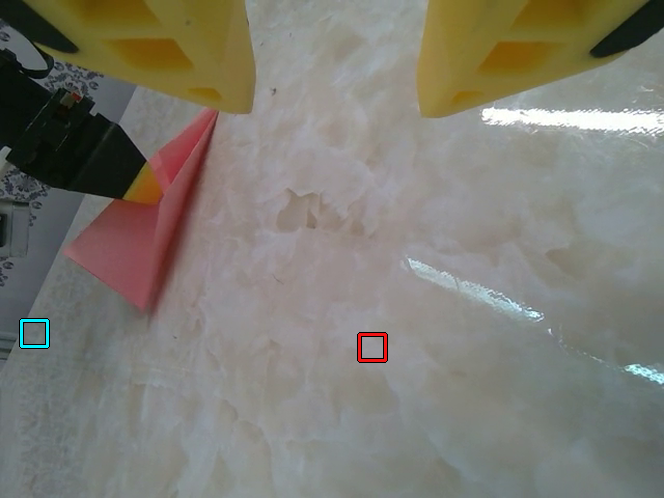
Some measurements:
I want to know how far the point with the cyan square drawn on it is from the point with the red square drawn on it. I get 25.3 inches.
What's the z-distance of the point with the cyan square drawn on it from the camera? Its depth is about 23.8 inches.
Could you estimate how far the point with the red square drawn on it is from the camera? It's roughly 6.8 inches from the lens.
